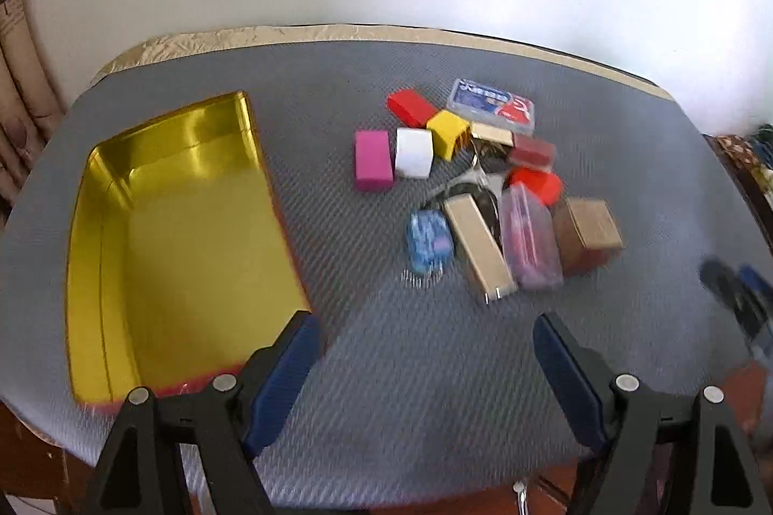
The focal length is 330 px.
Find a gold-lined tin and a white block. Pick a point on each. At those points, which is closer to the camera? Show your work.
Gold-lined tin: at (178, 239), depth ≈ 21.9 cm
White block: at (414, 152), depth ≈ 27.3 cm
Comparison: 21.9 < 27.3
Closer: gold-lined tin
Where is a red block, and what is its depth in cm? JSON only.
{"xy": [411, 105], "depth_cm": 32.6}
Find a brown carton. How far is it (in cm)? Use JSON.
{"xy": [588, 233], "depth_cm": 22.4}
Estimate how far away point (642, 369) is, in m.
0.22
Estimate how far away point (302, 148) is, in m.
0.29
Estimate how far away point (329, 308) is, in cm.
21.6
